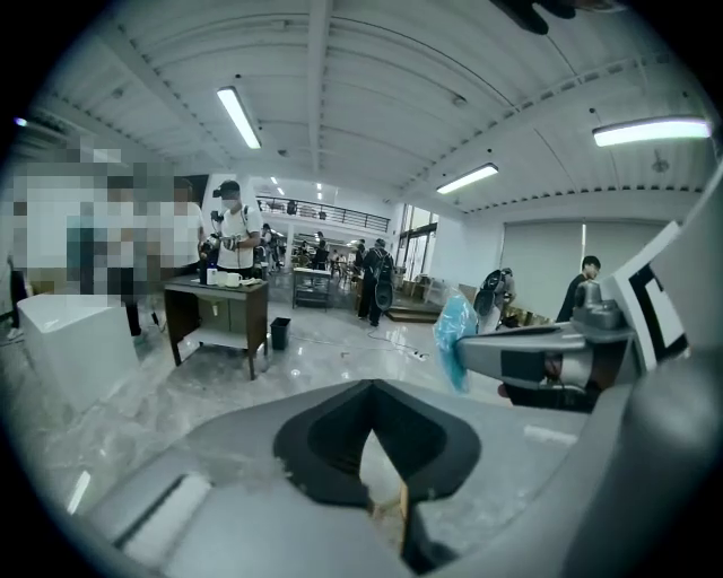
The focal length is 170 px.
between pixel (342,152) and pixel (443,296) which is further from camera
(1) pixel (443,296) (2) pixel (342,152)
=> 1
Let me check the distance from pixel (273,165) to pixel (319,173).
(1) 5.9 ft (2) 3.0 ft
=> 2
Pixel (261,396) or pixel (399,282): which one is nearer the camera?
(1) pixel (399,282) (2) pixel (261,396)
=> 2
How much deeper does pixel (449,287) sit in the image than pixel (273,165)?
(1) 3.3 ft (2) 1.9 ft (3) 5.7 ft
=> 3
